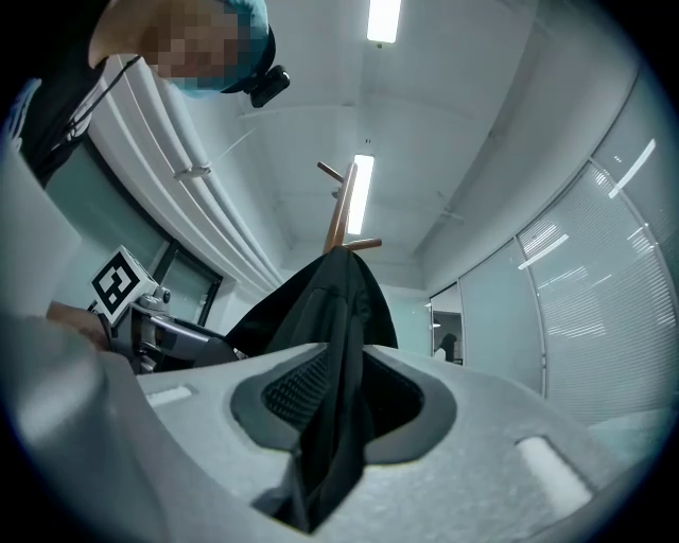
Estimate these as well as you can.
- How far is the surface at (406, 238) from the surface at (228, 316)?
- roughly 347 cm
- The surface at (297, 229) is how far from the surface at (201, 320)?
- roughly 246 cm
- How distant is the surface at (413, 242) from the surface at (431, 212)?
- roughly 83 cm
- Distance of the surface at (413, 242) from the lens?
- roughly 323 cm
- depth of the surface at (406, 238)
- roughly 316 cm
